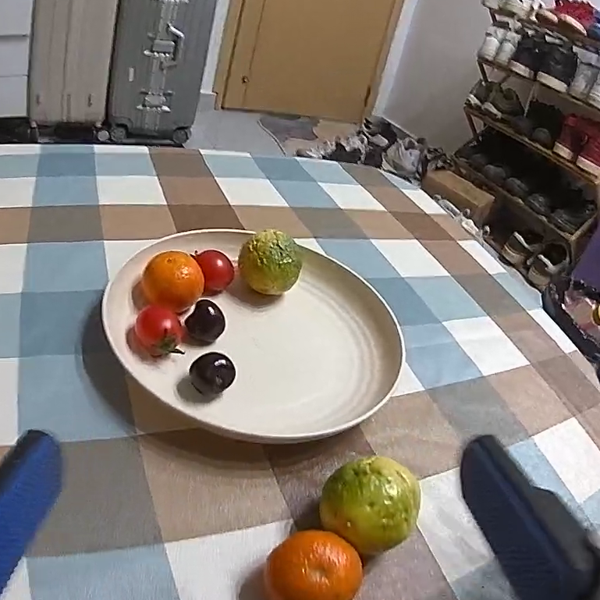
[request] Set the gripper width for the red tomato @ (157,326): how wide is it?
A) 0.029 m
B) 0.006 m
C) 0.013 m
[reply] A)
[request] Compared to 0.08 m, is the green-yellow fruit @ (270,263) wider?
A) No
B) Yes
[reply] A)
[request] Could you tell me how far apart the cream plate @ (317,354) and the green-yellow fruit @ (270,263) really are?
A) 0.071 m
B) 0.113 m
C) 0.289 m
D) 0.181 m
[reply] A)
